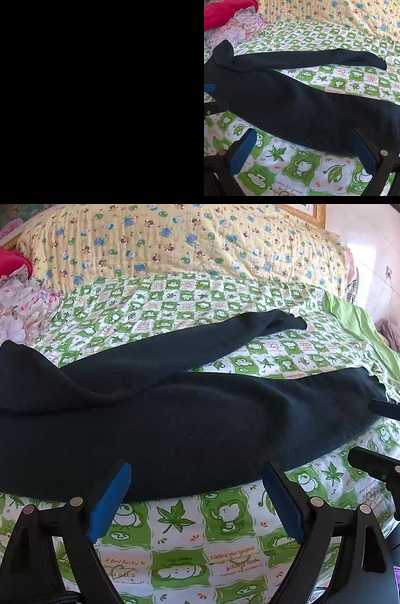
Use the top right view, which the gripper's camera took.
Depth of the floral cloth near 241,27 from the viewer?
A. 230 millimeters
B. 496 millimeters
B
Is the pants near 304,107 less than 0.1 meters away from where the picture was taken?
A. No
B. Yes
A
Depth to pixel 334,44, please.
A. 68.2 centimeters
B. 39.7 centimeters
B
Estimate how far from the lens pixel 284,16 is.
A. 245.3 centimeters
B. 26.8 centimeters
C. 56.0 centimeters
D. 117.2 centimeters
C
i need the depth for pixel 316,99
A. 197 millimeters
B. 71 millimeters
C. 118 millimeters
A
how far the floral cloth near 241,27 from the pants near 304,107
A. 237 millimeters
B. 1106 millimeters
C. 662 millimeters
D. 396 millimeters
C
